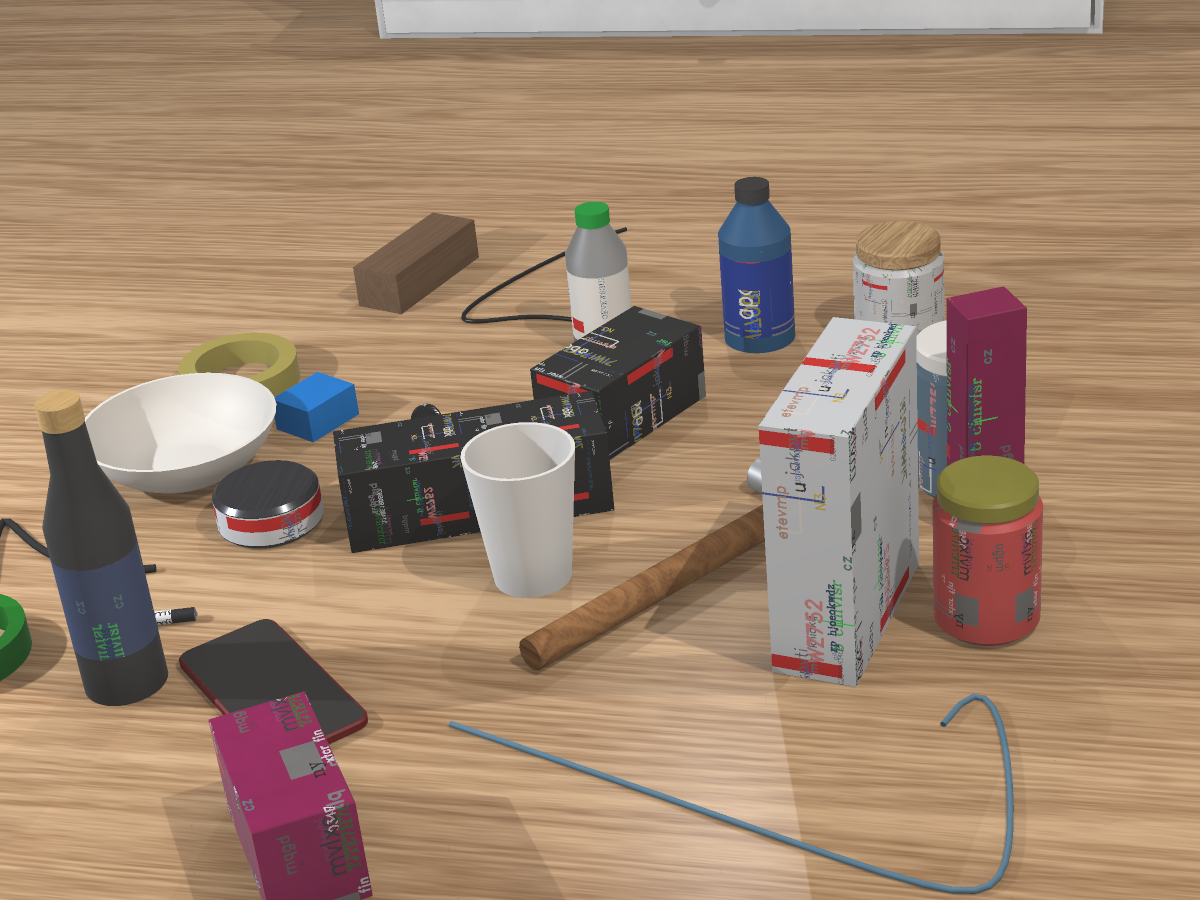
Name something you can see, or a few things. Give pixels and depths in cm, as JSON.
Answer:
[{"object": "jar", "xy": [987, 550], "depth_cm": 140.7}, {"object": "cup", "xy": [524, 506], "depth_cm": 150.3}]

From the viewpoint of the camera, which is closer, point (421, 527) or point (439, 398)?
point (421, 527)

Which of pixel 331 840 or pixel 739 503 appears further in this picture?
pixel 739 503

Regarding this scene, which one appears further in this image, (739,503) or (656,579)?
(739,503)

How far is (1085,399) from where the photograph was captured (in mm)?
1736

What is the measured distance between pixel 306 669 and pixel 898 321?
0.62m

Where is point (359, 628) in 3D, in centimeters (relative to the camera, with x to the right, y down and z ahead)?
(-17.7, 13.1, 154.0)

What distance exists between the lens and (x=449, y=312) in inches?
78.00

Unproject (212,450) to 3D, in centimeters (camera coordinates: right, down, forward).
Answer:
(-32.9, 0.0, 178.2)

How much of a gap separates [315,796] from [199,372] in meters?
0.72

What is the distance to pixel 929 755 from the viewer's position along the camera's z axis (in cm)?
135.8

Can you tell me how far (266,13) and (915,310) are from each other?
4.371ft

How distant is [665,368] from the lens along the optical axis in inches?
68.51

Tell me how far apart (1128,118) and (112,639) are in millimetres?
1295

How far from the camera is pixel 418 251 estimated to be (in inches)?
79.06

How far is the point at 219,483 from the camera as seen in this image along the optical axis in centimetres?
167.1

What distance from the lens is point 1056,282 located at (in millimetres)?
1925

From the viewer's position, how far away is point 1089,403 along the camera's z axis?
5.675 feet
